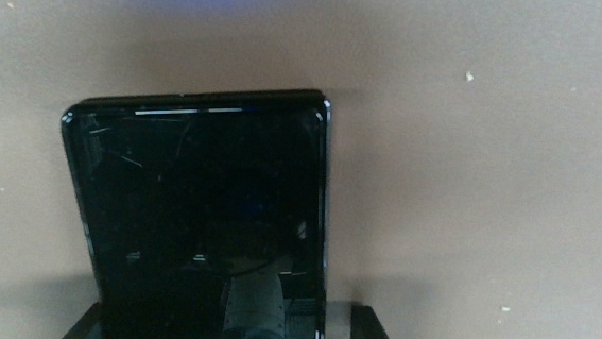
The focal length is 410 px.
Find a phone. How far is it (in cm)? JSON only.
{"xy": [200, 186], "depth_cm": 11.4}
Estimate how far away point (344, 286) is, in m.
0.140
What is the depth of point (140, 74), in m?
0.111
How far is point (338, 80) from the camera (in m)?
0.112
